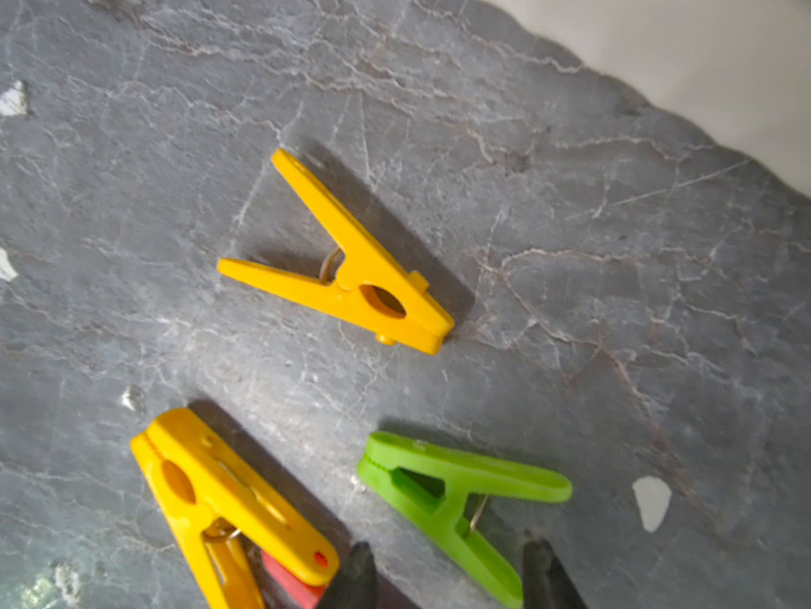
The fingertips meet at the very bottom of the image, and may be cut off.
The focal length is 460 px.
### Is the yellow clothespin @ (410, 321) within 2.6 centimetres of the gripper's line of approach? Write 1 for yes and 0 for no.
0

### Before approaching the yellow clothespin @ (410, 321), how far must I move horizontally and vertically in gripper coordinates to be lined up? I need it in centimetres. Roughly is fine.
left by 1, up by 4

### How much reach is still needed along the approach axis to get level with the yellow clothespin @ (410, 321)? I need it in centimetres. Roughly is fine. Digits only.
3

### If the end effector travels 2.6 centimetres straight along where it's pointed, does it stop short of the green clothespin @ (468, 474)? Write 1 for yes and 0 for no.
0

